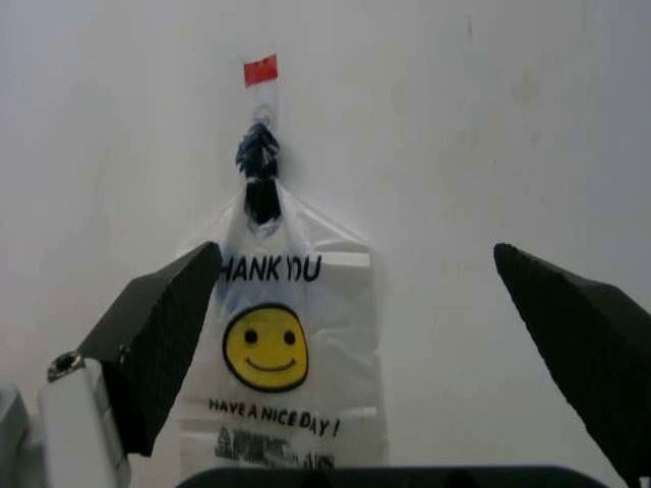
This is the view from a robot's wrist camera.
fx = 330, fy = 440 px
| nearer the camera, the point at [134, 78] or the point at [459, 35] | the point at [459, 35] |
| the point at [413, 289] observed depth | 15.6 inches |
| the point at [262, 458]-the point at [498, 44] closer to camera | the point at [498, 44] |
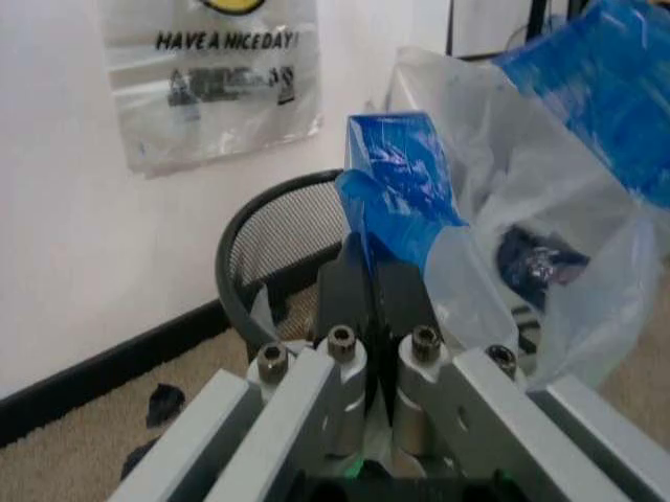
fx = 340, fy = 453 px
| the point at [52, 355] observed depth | 17.4 inches |
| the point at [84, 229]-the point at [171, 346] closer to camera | the point at [84, 229] |
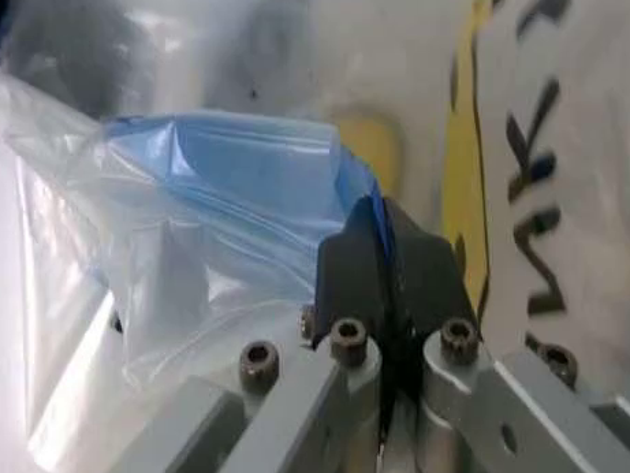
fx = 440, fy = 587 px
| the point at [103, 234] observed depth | 8.1 inches |
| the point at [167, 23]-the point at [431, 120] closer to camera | the point at [167, 23] |
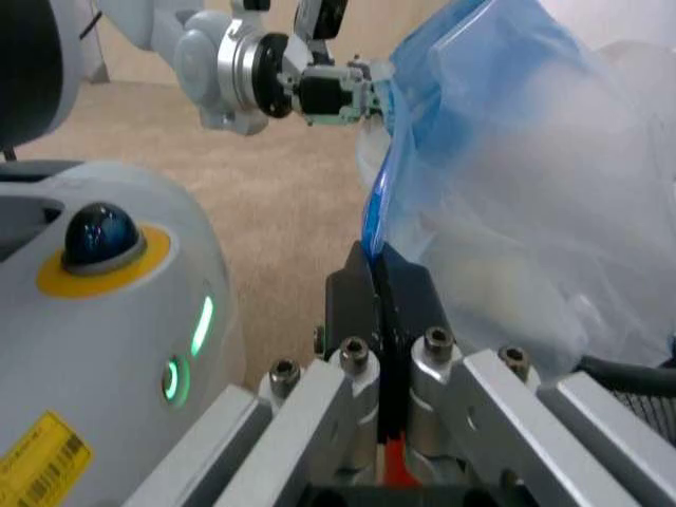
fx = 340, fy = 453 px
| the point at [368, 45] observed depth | 79.4 inches |
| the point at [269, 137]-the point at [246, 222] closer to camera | the point at [246, 222] |
